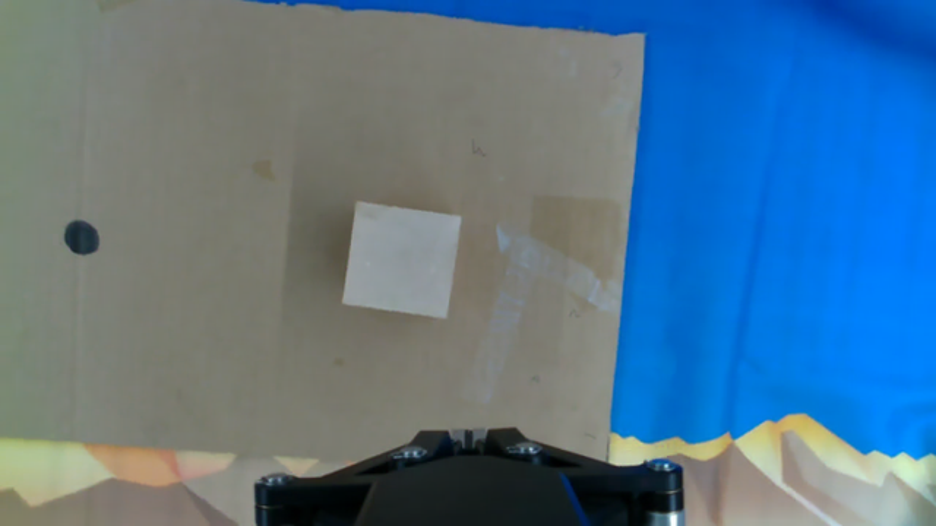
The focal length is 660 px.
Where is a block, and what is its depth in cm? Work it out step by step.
Pixel: (404, 240)
Edges: (350, 253), (453, 267)
Span in the image = √((453 - 350)² + (267 - 253)²) = 104 px
Actual span ≈ 5.8 cm
Distance from the camera = focal length · actual span / span in the image = 660 · 5.8 / 104 = 36.8 cm
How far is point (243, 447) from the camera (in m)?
0.436
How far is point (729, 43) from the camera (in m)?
0.435
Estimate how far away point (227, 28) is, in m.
0.417
